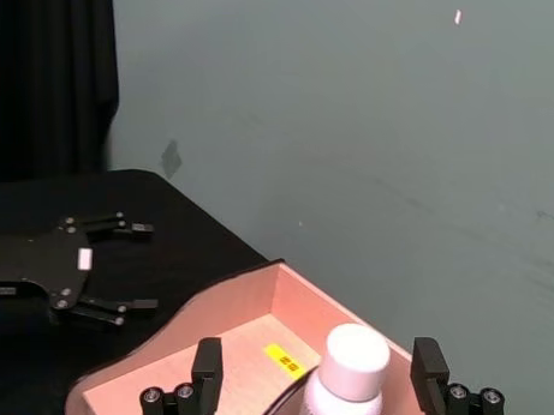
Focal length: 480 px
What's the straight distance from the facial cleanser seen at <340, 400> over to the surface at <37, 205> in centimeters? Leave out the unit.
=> 64.9
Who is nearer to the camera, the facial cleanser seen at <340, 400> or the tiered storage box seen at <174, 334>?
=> facial cleanser
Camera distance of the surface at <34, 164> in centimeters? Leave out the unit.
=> 106.9
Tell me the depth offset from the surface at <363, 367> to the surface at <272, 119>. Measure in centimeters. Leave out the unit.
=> 41.1
